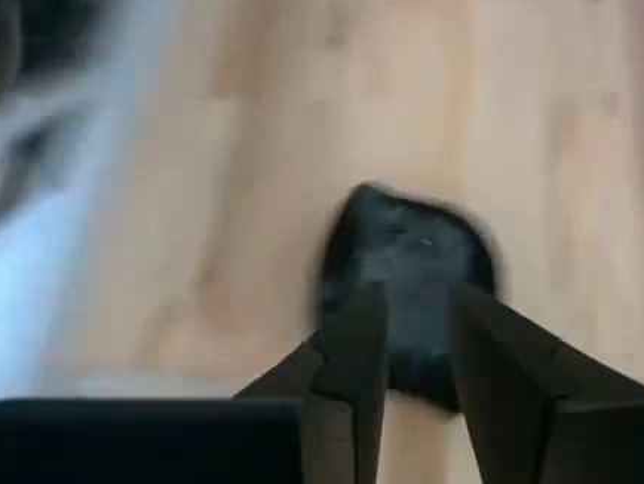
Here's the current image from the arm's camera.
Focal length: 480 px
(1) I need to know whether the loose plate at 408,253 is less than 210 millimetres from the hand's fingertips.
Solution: yes
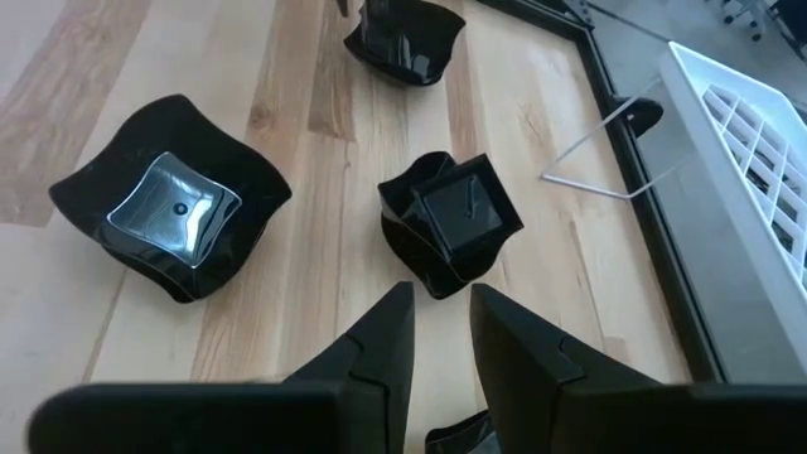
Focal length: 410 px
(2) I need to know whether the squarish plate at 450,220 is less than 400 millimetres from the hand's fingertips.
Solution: yes
